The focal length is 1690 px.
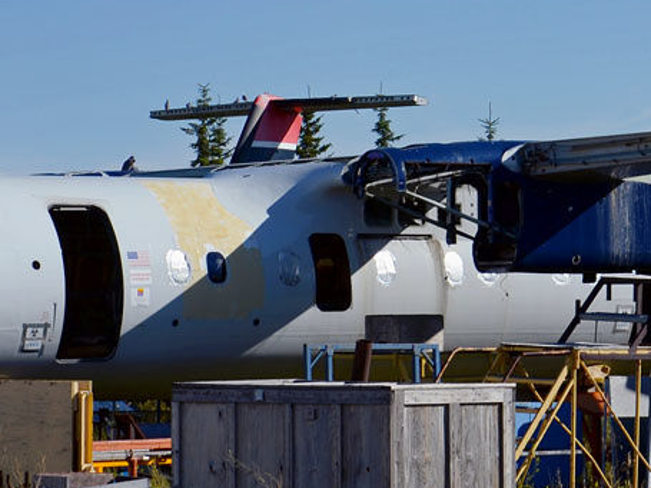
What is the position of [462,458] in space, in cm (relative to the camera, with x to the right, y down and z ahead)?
(95, 149, 1173)

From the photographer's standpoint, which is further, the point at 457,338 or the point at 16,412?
the point at 457,338

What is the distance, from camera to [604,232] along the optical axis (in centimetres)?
1984

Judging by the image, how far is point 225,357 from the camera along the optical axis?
1925cm

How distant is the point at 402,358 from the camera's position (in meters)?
21.0

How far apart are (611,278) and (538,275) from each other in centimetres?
143

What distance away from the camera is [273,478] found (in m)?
11.9

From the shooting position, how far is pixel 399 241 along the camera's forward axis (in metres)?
20.3

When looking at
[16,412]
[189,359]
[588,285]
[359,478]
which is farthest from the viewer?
[588,285]

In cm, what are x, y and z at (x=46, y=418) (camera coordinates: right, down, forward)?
(-222, 139, 1374)

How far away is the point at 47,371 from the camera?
18246 millimetres

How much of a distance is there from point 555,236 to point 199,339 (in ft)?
13.9

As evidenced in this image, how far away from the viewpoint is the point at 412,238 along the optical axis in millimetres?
20424

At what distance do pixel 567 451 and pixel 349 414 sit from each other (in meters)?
6.87

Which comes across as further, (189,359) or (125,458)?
(189,359)

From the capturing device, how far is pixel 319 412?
1172cm

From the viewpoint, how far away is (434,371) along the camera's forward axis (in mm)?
19232

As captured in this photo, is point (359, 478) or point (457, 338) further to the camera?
point (457, 338)

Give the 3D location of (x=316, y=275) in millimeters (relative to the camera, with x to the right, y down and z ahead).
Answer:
(-96, 368, 19905)

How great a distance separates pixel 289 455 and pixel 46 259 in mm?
6847

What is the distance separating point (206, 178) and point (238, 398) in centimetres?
834

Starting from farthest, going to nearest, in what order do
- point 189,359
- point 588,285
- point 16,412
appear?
1. point 588,285
2. point 189,359
3. point 16,412

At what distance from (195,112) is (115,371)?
31.3 feet
